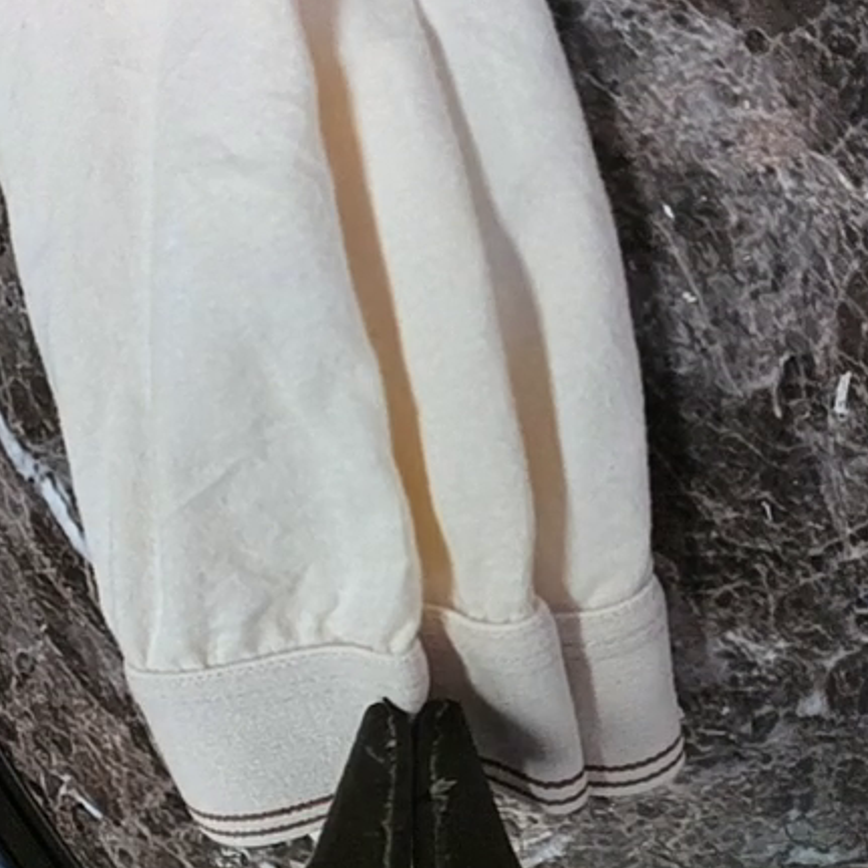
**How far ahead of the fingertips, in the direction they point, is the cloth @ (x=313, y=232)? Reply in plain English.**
Close to 0.9 inches.

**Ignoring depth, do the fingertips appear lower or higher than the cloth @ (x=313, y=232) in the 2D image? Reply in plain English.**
The fingertips are lower in the 2D image.

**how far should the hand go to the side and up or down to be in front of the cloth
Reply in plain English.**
Just 0.5 inches left and 2.8 inches up.

